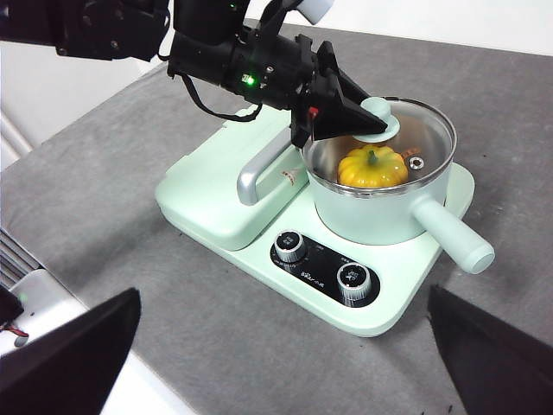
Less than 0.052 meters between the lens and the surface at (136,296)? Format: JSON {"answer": false}
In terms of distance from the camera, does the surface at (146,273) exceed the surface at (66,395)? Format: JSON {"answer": true}
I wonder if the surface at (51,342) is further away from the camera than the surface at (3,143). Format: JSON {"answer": false}
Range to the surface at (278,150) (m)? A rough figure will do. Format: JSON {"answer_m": 0.47}
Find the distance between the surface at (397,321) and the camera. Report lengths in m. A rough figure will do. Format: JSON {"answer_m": 0.43}
